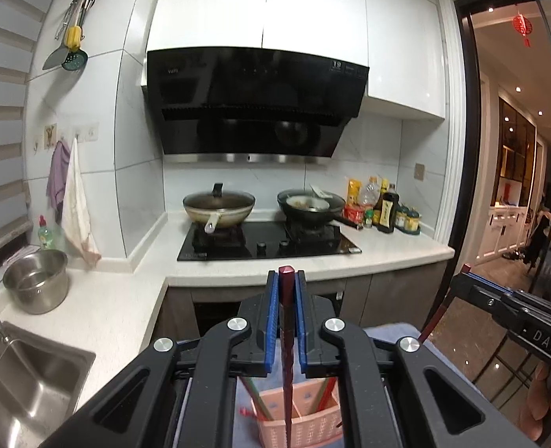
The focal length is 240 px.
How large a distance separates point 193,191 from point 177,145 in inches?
11.20

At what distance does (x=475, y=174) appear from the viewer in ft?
3.107

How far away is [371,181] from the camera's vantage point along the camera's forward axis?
1364 millimetres

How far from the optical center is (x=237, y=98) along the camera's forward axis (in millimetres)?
861

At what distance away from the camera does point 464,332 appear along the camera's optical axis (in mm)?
1380

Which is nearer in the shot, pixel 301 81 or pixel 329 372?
pixel 329 372

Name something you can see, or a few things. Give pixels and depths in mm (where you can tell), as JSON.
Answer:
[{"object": "black hob", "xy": [266, 242]}, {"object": "dark red chopstick", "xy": [286, 352]}, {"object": "lidded wok", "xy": [219, 204], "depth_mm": 978}, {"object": "black range hood", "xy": [254, 108], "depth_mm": 937}, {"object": "dark-framed doorway", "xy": [468, 129], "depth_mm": 866}, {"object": "L-shaped white countertop", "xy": [128, 301], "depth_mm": 600}]

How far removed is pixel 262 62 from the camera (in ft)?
2.520

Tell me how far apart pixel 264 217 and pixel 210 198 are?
42.4cm

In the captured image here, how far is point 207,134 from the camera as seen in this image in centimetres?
106.4

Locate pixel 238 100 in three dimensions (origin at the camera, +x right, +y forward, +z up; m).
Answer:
(-0.150, 0.867, 0.489)

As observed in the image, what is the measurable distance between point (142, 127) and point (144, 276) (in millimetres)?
590

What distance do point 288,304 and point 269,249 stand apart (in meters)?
0.882

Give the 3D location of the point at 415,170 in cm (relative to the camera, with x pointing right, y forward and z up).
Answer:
(85.9, 127.9, 32.1)

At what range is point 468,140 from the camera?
2.901 ft

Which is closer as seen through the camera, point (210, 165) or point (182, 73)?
point (182, 73)

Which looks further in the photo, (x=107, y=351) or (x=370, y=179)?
(x=370, y=179)

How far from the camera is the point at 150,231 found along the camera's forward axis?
99.5 centimetres
